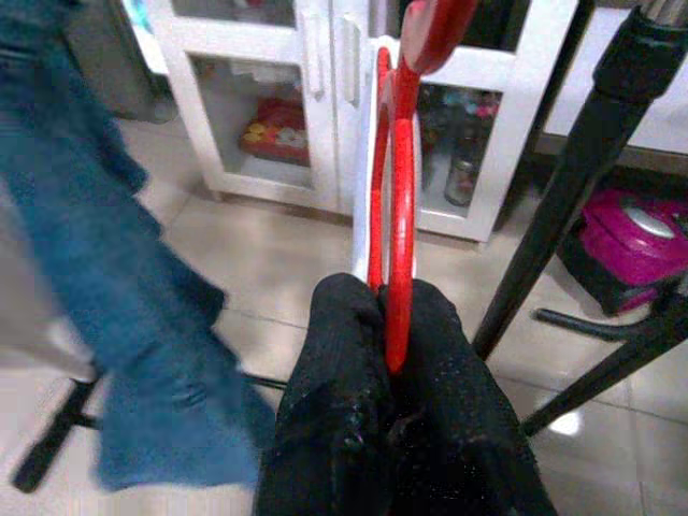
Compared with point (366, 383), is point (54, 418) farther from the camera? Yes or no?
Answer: yes
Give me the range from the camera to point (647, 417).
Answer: about 80.0 cm
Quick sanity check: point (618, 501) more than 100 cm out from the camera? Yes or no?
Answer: no
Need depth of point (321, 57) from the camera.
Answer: about 76.4 cm
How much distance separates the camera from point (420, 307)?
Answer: about 7.8 cm
